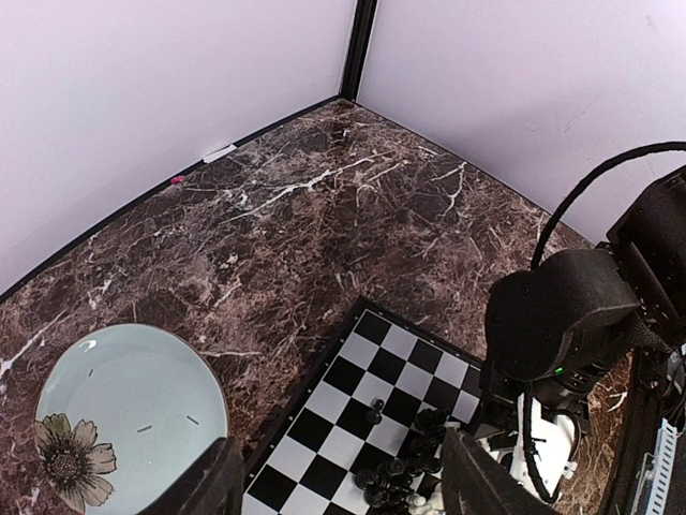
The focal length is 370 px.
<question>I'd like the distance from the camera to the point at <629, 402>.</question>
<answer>It's 36.5 centimeters away.</answer>
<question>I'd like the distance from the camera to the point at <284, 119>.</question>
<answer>It's 67.0 centimeters away.</answer>
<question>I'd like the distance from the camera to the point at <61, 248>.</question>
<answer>It's 41.1 centimeters away.</answer>
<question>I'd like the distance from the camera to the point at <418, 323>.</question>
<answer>It's 41.0 centimeters away.</answer>
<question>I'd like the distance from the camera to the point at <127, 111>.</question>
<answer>It's 39.9 centimeters away.</answer>
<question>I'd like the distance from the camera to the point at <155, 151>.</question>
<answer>It's 47.8 centimeters away.</answer>
